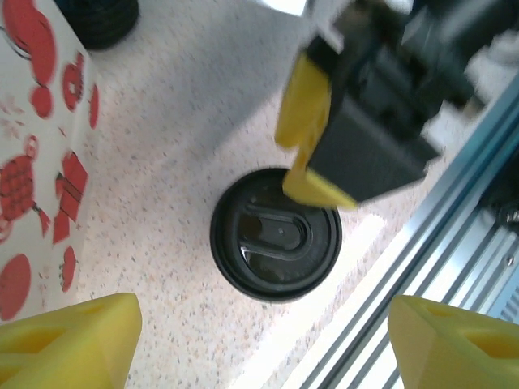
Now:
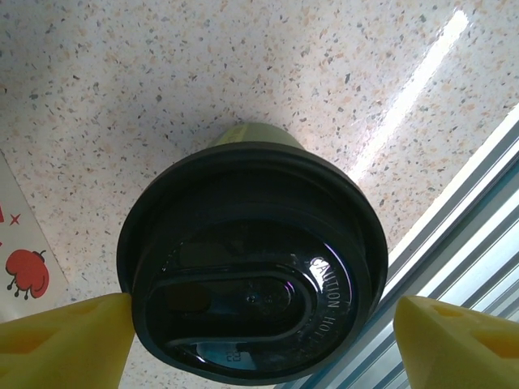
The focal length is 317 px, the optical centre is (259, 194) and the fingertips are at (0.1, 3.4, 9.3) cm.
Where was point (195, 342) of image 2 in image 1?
[248, 249]
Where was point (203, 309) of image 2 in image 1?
[256, 235]
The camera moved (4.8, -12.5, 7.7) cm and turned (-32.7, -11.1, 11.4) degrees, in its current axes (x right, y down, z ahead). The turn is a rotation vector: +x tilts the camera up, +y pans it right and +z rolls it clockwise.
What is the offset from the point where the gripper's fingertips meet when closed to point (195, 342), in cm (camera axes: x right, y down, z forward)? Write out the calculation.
Same point in image 1: (248, 249)
Lens distortion: small
Without the rotation = (248, 249) rotated by (32.7, 11.1, -11.4) degrees = (305, 55)
Parallax in y = 55 - 342 = -287 px
Pixels from centre = 55 - 194 = -139 px
Depth = (focal length × move down - pixels from centre × move ahead) / parallax = (317 × (-12.5) - (-139) × 7.7) / (-287) = (-3962.5 - (-1070.3)) / (-287) = -2892.2 / (-287) = 10.1 cm
Right of the camera = (x - centre x) × depth / focal length = (195 - 259) × 10.1 / 317 = -2.0 cm
Down from the camera = (y - centre y) × depth / focal length = (342 - 194) × 10.1 / 317 = 4.7 cm
Offset = (right, down, depth) - fingertips = (-2.0, 4.7, 10.1) - (0.1, 3.4, 9.3) = (-2.1, 1.3, 0.8) cm
Would the fingertips close on that exact spot? maybe
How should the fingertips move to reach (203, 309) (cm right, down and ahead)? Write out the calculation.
Same point in image 1: (256, 235)
Lens distortion: small
Without the rotation = (256, 235) rotated by (32.7, 11.1, -11.4) degrees = (312, 36)
Parallax in y = 36 - 309 = -273 px
Pixels from centre = 36 - 194 = -158 px
Depth = (focal length × move down - pixels from centre × move ahead) / parallax = (317 × (-12.5) - (-158) × 7.7) / (-273) = (-3962.5 - (-1216.6)) / (-273) = -2745.9 / (-273) = 10.1 cm
Right of the camera = (x - centre x) × depth / focal length = (203 - 259) × 10.1 / 317 = -1.8 cm
Down from the camera = (y - centre y) × depth / focal length = (309 - 194) × 10.1 / 317 = 3.7 cm
Offset = (right, down, depth) - fingertips = (-1.8, 3.7, 10.1) - (0.1, 3.4, 9.3) = (-1.9, 0.3, 0.8) cm
Would the fingertips close on that exact spot? yes
